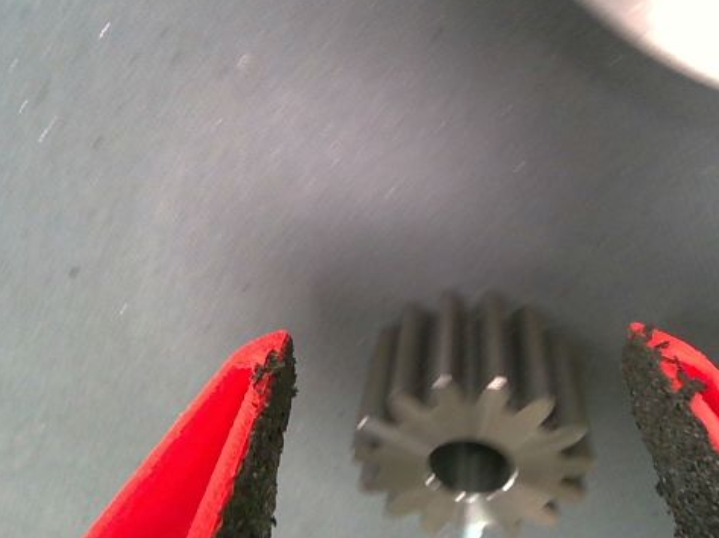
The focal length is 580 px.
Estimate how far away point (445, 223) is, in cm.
10.6
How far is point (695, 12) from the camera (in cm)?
7.9
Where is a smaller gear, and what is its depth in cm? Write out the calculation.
Location: (474, 435)
Opposite edges: (449, 295), (485, 530)
Size in the image = √((485 - 449)² + (530 - 295)²) = 238 px
Physical size ≈ 4.3 cm
Distance = focal length · physical size / size in the image = 580 · 4.3 / 238 = 10.5 cm
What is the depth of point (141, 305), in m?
0.121
